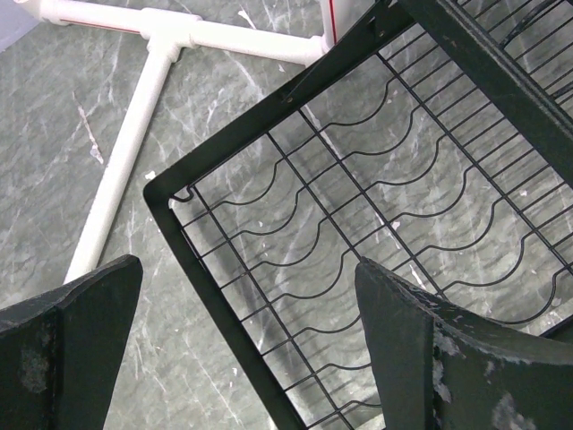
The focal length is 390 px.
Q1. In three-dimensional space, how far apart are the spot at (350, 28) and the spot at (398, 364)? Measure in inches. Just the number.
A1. 11

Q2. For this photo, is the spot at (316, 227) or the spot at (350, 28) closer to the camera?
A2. spot at (350, 28)

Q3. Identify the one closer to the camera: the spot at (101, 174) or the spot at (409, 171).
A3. spot at (409, 171)

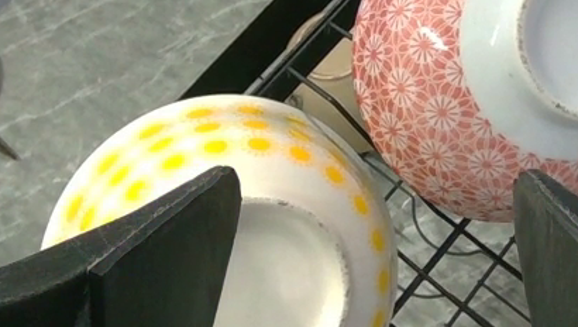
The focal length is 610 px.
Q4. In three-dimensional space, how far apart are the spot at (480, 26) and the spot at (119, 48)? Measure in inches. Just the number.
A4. 20

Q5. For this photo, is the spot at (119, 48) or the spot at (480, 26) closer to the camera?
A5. spot at (480, 26)

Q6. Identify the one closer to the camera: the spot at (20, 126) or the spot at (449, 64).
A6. spot at (449, 64)

